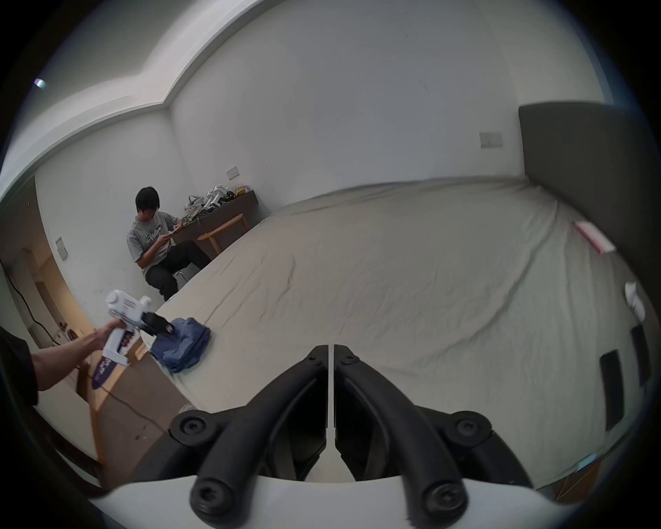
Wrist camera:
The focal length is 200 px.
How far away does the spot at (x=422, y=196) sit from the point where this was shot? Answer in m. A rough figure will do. 0.89 meters
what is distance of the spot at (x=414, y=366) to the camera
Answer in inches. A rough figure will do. 11 inches
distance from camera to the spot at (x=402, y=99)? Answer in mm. 893 millimeters
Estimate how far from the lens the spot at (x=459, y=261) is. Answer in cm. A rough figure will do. 44 centimeters
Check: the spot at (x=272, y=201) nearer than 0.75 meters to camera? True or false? false
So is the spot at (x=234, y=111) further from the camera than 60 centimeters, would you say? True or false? true
